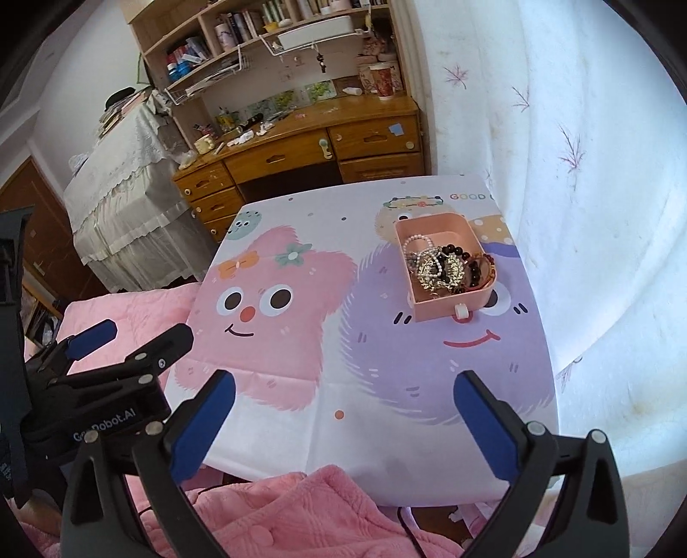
camera to point (199,127) distance pls
109.8 cm

Estimate how far from the lens point (568,304) is.
23.7 cm

Could you figure out which of point (335,93) and point (299,247) is farther away?
Point (335,93)

What distance separates point (553,339) from the camera?
28.2 cm

So how far away from us is point (443,284) in this picture?
35.9 cm

